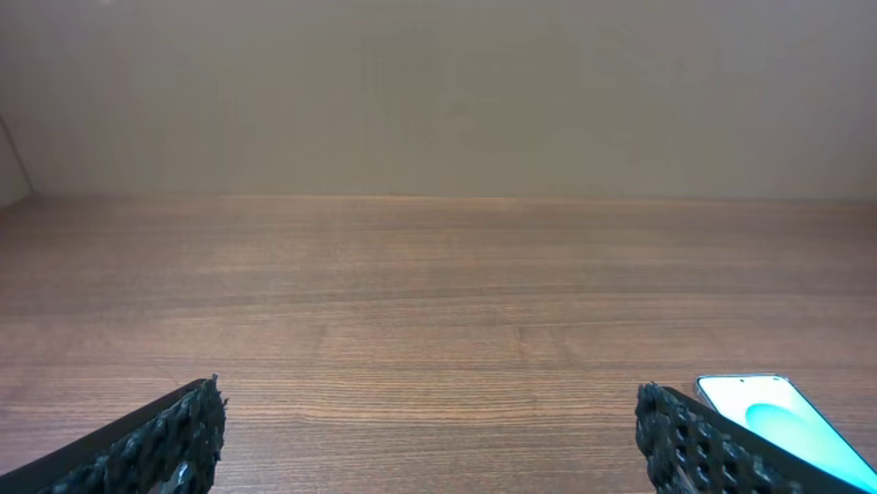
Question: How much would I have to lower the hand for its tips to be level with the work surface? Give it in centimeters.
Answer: about 17.5 cm

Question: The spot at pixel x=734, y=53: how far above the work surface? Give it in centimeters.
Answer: about 19.6 cm

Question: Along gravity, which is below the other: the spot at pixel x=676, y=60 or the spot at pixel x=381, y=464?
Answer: the spot at pixel x=381, y=464

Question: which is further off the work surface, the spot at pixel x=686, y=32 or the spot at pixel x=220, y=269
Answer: the spot at pixel x=686, y=32

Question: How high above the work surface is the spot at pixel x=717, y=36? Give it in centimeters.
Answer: about 21.5 cm

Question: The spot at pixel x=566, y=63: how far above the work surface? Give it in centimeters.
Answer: about 18.0 cm

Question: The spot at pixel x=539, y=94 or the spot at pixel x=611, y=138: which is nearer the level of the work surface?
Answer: the spot at pixel x=611, y=138

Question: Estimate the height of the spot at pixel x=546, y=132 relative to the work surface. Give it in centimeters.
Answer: about 9.4 cm

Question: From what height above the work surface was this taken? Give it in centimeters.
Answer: about 25.2 cm

